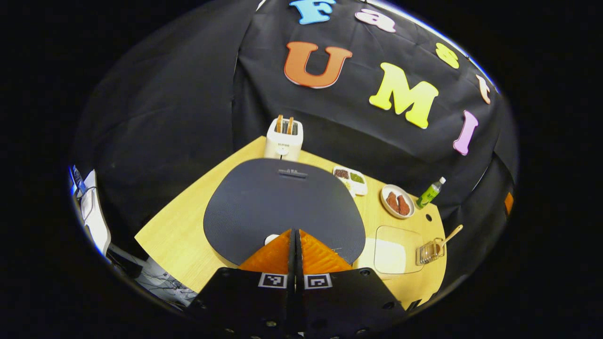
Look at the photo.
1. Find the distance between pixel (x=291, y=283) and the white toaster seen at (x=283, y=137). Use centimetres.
41.0 centimetres.
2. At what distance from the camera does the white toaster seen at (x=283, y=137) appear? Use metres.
0.426 metres.
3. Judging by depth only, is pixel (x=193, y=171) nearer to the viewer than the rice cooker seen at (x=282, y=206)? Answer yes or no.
No.
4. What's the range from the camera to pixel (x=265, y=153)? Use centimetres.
46.4 centimetres.
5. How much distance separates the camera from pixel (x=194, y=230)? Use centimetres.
25.9 centimetres.
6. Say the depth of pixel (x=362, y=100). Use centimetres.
57.4 centimetres.
